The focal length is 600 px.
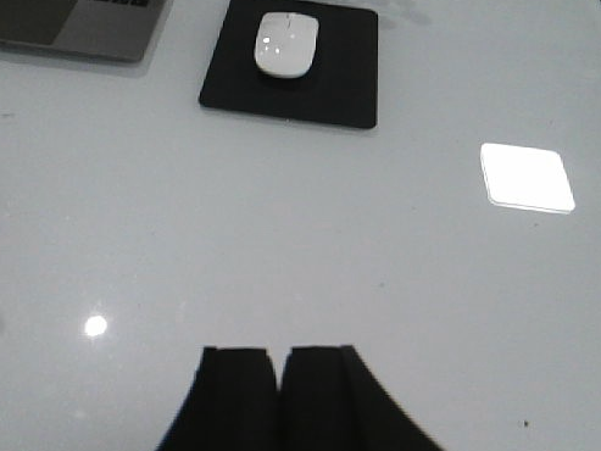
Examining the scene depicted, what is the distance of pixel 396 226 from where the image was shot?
47.2 centimetres

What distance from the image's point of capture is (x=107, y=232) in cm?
43.3

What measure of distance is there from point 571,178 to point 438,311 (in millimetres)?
203

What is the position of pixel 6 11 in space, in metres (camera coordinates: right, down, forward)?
(-0.293, -0.213, 0.591)

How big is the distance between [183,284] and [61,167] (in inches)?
5.98

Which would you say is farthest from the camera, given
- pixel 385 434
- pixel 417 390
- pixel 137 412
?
pixel 417 390

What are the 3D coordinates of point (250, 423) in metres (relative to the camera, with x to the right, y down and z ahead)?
(-0.008, 0.030, 0.090)

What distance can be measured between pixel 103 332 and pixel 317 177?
0.214m

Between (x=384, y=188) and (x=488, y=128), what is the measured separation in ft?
0.455

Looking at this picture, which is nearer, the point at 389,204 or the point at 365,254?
the point at 365,254

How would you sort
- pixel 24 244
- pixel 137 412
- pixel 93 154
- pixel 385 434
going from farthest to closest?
1. pixel 93 154
2. pixel 24 244
3. pixel 137 412
4. pixel 385 434

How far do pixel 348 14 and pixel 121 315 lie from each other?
1.462 ft

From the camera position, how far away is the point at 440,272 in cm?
44.6

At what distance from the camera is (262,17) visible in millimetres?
651

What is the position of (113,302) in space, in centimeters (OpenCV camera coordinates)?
(-12.4, 5.2, 39.4)

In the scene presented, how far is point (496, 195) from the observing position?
0.508 m

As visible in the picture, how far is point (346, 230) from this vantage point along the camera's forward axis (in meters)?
0.462

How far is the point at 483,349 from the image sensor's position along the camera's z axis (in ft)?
1.332

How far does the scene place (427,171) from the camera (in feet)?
1.700

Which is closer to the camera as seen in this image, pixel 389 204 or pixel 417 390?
pixel 417 390

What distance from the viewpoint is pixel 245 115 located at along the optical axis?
1.777 ft

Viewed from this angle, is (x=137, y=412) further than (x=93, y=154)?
No

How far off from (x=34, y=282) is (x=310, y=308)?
187 mm
